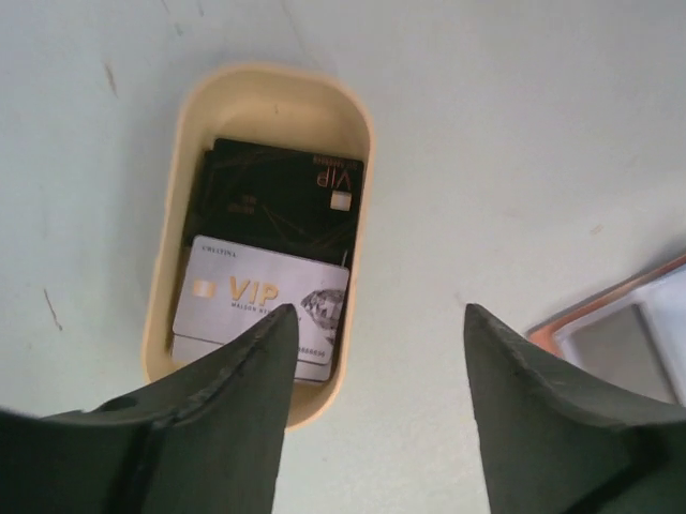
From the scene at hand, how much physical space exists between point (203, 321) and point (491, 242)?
179mm

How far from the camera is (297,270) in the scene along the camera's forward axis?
0.258 metres

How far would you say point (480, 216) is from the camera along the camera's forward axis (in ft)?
0.951

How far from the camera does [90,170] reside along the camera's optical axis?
0.930 feet

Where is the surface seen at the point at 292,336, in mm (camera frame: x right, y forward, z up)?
(-15, 141, -24)

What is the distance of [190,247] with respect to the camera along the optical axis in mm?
257

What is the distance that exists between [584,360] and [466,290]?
0.287 feet

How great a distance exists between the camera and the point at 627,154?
295mm

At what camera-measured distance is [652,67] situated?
299mm

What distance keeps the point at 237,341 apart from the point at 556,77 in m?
0.287

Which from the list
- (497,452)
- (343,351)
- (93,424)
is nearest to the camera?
(93,424)

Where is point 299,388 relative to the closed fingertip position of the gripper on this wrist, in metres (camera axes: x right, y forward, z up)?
(-0.036, 0.112, -0.055)

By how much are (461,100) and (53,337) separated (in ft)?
0.934

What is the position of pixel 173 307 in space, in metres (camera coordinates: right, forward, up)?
(-0.090, 0.256, -0.027)

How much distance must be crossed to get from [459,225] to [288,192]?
10.9 centimetres

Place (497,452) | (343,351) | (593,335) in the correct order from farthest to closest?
(593,335), (343,351), (497,452)

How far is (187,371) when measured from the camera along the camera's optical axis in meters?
0.095

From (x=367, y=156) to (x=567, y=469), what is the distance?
212mm

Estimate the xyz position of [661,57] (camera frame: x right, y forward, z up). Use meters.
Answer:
(0.222, 0.300, 0.140)

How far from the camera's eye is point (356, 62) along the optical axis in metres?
0.292

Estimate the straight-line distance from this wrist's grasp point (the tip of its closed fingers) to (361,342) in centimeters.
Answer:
13.9

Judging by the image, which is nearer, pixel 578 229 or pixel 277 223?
pixel 277 223

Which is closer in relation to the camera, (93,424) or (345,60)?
(93,424)

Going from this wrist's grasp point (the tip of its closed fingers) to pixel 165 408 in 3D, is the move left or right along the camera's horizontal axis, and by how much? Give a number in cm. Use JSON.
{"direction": "left", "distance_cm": 3.9}

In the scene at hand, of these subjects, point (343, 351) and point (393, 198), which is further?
point (393, 198)

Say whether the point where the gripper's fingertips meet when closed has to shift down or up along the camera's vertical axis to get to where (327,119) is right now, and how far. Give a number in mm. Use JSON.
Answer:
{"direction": "up", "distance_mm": 102}

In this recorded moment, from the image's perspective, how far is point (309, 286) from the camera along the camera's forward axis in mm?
257
